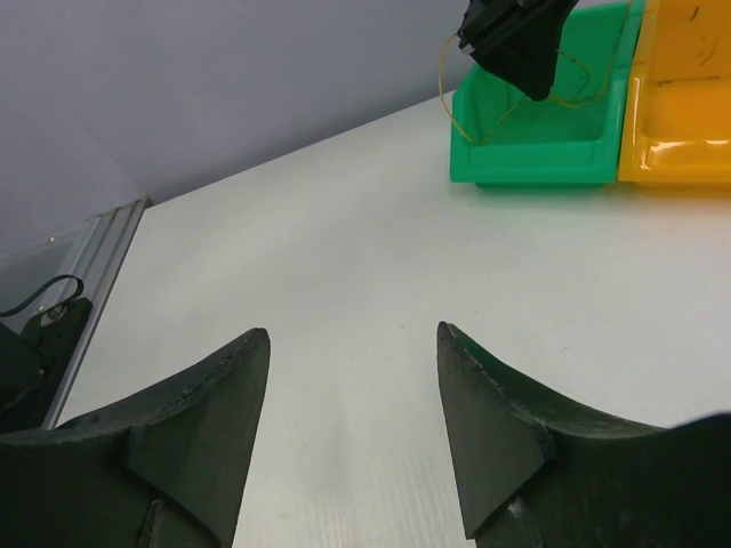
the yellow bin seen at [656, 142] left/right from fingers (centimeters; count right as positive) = 19.5
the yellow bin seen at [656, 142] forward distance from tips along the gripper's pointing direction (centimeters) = 17.3
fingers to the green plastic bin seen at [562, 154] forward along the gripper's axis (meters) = 0.191
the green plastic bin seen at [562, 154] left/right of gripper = right
